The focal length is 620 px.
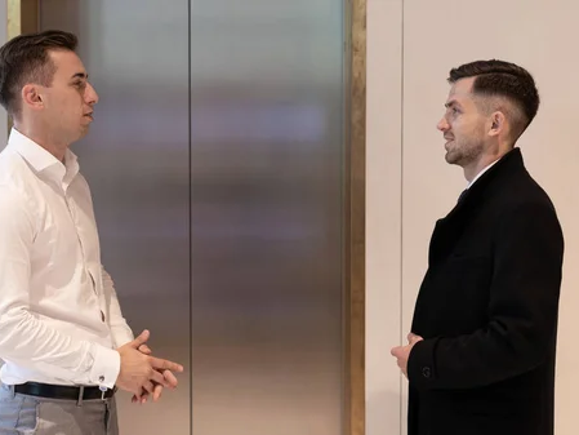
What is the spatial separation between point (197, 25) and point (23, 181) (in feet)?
4.64

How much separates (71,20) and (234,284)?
139cm

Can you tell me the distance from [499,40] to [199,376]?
6.37ft

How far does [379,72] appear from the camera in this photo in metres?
2.59

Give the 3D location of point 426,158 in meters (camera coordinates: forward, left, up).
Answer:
(2.60, -0.57, 0.25)

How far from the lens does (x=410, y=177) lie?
260 cm

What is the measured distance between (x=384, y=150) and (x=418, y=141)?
0.48 ft

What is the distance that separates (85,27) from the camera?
275cm

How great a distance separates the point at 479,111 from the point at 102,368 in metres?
1.19

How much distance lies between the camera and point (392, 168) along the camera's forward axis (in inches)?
102

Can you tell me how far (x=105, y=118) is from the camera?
2740mm

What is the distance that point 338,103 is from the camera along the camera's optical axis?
276 cm

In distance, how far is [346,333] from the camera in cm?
272

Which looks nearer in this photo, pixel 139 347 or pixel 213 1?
pixel 139 347

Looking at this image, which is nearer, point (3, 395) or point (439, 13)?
point (3, 395)

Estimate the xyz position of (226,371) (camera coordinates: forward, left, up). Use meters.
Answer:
(2.78, 0.28, -0.69)

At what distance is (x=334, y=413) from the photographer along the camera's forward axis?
9.17ft

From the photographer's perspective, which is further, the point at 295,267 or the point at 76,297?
the point at 295,267

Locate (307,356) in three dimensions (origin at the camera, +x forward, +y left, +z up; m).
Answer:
(2.79, -0.08, -0.63)

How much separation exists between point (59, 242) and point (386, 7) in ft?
5.50

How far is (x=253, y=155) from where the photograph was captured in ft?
9.02
